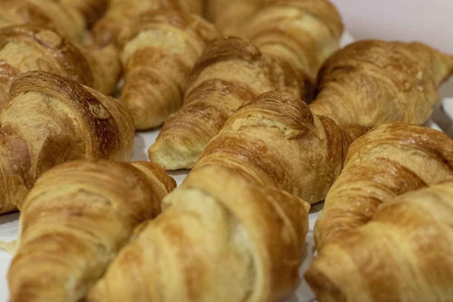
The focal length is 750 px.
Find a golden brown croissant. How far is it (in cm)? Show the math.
Location: (282, 146)
Edge pixels: (214, 136), (345, 154)
Apparent span = √((345 − 214)² + (154 − 136)²) = 132 px
Actual span ≈ 7.5 cm
Distance = focal length × actual span / apparent span = 750 × 7.5 / 132 = 42.6 cm
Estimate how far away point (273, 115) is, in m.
0.424
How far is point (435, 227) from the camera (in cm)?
35.4
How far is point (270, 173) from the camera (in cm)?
41.5
